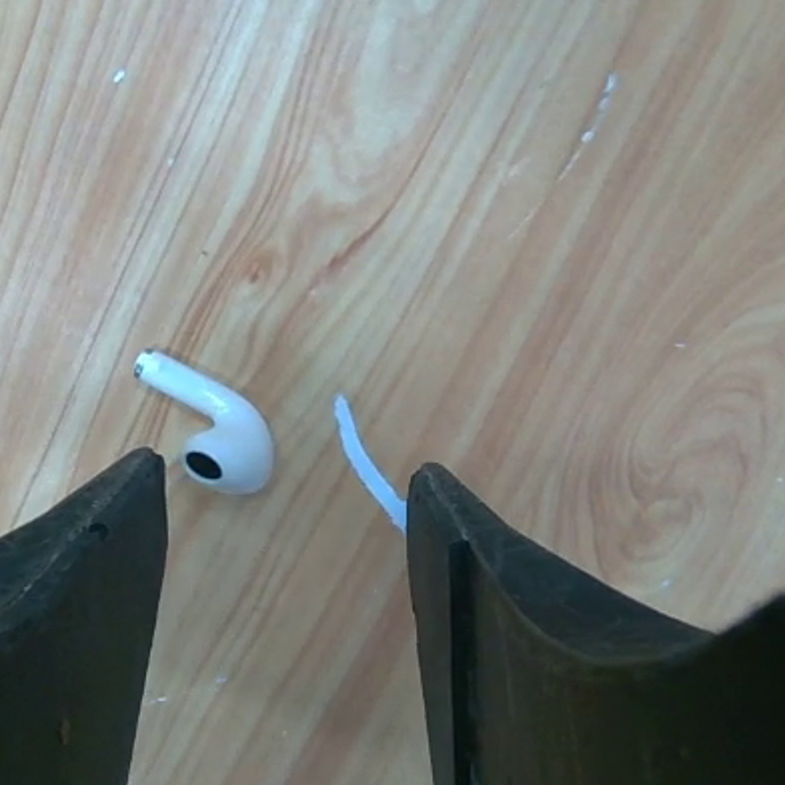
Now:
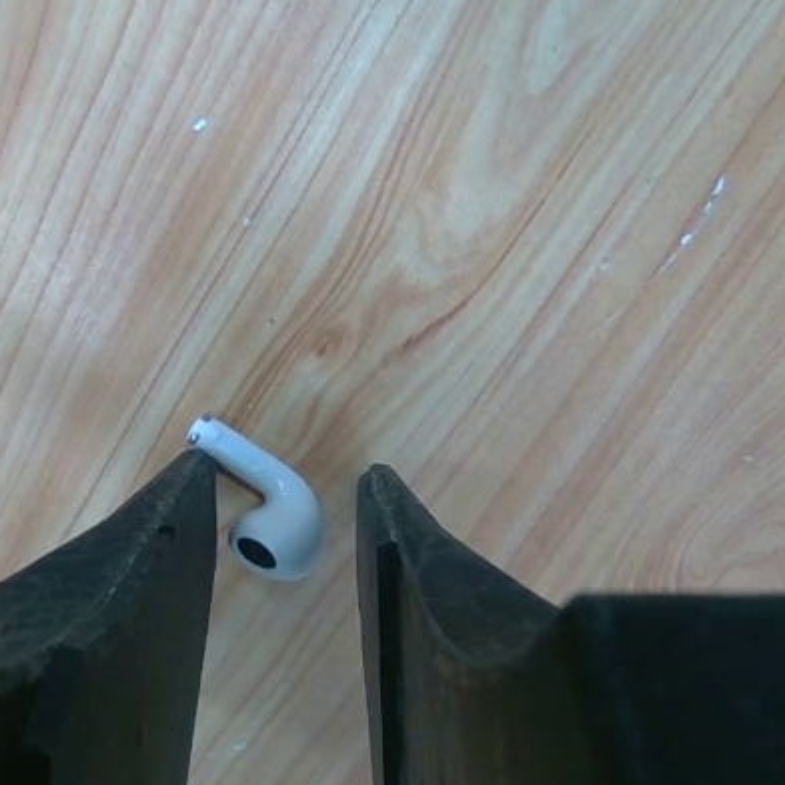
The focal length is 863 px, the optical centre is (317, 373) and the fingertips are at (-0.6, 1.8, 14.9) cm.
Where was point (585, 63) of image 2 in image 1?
out of view
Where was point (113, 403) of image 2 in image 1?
[66, 344]
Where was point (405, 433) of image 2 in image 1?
[343, 349]
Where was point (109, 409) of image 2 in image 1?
[63, 351]
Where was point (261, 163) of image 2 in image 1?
[178, 105]
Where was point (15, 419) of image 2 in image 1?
out of view
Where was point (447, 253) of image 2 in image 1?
[360, 172]
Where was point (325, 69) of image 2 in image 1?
[227, 13]
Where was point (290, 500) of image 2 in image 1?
[238, 421]
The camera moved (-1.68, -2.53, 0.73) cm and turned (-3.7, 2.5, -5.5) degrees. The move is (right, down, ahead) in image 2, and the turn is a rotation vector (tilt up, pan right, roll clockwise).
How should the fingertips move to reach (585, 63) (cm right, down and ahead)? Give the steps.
Same point in image 1: out of view, so can't triangulate
Depth by eye: about 13.8 cm
Right of the camera = (x - centre x) * depth / focal length = (585 - 317) * 13.8 / 863 = 4.3 cm
Down from the camera = (y - centre y) * depth / focal length = (63 - 373) * 13.8 / 863 = -5.0 cm
Offset = (right, down, depth) - fingertips = (4.3, -5.0, 13.8) - (-0.6, 1.8, 14.9) = (4.9, -6.8, -1.1) cm
Between the fingers? no
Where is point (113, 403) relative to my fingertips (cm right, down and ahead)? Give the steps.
Same point in image 1: (66, 344)
Lens distortion: small
Without the rotation = (66, 344) rotated by (3.7, -2.5, 5.5) degrees = (30, 261)
Disparity in y = 261 - 403 = -142 px
Pixels from centre = 261 - 373 = -112 px
Depth = (focal length * move down - pixels from centre * move ahead) / disparity = (863 * (-2.53) - (-112) * 0.73) / (-142) = (-2183.39 - (-81.76)) / (-142) = -2101.63 / (-142) = 14.8 cm
Right of the camera = (x - centre x) * depth / focal length = (113 - 317) * 14.8 / 863 = -3.5 cm
Down from the camera = (y - centre y) * depth / focal length = (403 - 373) * 14.8 / 863 = 0.5 cm
Offset = (right, down, depth) - fingertips = (-3.5, 0.5, 14.8) - (-0.6, 1.8, 14.9) = (-2.9, -1.3, -0.1) cm
Between the fingers? maybe
